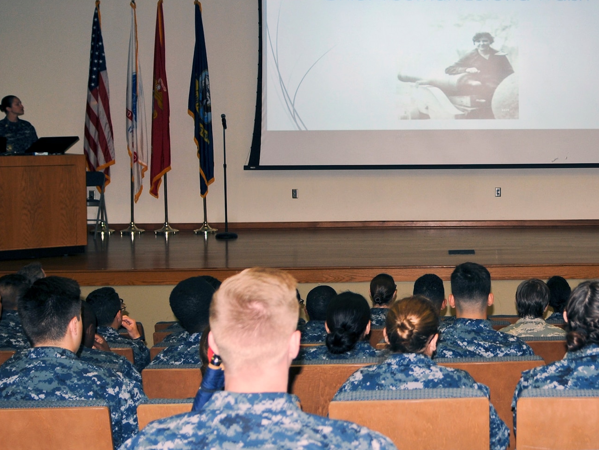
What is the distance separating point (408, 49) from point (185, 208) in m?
3.07

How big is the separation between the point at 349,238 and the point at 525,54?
2861mm

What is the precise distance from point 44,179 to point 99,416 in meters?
4.38

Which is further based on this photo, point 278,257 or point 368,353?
point 278,257

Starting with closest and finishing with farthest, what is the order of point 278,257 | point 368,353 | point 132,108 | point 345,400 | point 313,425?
1. point 313,425
2. point 345,400
3. point 368,353
4. point 278,257
5. point 132,108

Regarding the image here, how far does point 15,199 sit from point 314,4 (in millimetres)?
3880

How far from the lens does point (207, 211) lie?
8295mm

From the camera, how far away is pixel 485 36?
7.81 meters

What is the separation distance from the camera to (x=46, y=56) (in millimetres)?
8159

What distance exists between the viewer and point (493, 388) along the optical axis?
91.1 inches

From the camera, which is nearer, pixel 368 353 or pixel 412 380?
pixel 412 380

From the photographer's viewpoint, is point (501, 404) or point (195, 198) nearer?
point (501, 404)

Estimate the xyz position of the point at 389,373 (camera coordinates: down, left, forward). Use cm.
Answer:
(43, -26, 208)

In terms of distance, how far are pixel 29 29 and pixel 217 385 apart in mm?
7613

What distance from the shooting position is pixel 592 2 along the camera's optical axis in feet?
25.3

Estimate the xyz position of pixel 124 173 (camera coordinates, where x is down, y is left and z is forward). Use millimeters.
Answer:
(-589, 1994, 8308)

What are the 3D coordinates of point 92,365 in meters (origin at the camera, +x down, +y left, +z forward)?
(0.43, 0.63, 2.24)

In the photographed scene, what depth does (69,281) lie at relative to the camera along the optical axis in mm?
2456

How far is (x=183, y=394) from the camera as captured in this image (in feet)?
7.88

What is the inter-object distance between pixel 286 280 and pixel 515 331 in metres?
2.10

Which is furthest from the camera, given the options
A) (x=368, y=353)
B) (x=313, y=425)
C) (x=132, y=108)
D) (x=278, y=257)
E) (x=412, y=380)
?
(x=132, y=108)

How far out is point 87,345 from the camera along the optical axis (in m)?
2.86

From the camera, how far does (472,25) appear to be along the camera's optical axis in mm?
7792
